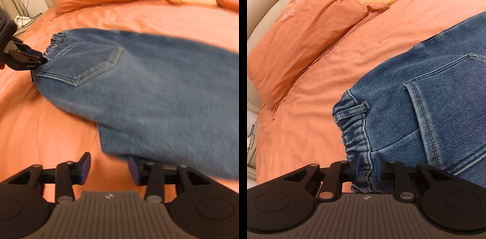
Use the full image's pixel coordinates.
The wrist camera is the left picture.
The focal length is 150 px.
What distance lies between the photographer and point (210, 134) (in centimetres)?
14.5

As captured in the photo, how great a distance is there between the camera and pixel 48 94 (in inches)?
8.94

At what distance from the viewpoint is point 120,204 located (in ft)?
0.175

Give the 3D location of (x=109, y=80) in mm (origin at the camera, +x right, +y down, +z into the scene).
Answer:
(-14, -55, 205)

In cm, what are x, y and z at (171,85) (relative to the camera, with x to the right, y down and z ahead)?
(7.1, -4.6, 18.9)

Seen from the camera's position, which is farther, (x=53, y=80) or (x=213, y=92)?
(x=53, y=80)

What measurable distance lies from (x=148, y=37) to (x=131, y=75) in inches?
4.46

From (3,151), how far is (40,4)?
135.3 centimetres

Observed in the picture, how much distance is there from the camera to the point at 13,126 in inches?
8.76

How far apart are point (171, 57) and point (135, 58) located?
61 millimetres

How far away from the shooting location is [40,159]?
0.174 m

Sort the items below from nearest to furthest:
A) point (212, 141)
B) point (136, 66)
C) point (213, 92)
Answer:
point (212, 141)
point (213, 92)
point (136, 66)

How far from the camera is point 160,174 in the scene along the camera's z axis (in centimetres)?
8.1

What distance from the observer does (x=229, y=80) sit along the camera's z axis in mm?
172

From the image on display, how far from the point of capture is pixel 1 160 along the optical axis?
0.191m

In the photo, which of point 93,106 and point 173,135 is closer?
point 173,135

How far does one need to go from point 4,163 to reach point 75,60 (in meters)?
0.216
